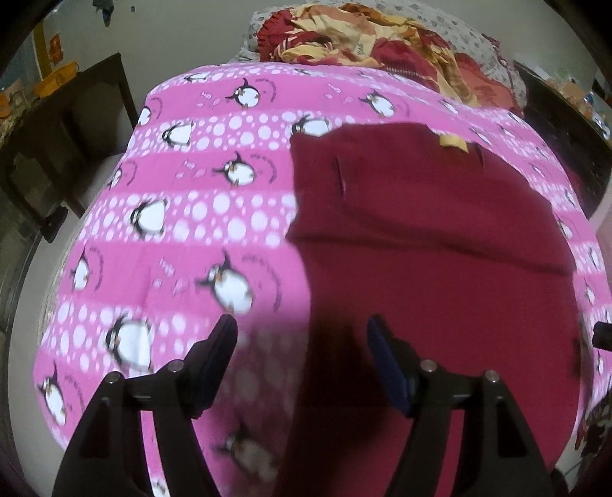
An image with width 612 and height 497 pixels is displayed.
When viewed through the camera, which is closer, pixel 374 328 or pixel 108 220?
pixel 374 328

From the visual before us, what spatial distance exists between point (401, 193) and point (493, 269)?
13.2 centimetres

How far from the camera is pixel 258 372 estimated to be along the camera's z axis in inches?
6.19

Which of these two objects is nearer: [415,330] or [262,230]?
[415,330]

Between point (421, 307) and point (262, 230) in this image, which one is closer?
point (421, 307)

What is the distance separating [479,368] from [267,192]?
0.888ft

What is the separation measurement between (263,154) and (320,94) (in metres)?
0.125

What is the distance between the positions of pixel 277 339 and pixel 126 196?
25.0 centimetres

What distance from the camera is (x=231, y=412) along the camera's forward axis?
0.141 m

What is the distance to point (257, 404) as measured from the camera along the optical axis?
0.146m

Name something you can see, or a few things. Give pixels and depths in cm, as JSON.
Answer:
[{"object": "penguin-print pink sheet", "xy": [191, 213], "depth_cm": 22.3}]

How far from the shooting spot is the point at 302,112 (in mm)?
277

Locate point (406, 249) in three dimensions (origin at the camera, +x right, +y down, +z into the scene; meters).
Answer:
(0.095, -0.007, 0.200)

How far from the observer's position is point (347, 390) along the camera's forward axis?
5.66 inches

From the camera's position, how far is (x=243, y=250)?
0.208 metres

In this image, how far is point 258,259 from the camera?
204 mm

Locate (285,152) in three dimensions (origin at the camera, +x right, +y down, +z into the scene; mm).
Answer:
(-21, -129, 272)

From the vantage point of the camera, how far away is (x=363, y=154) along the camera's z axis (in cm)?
24.8
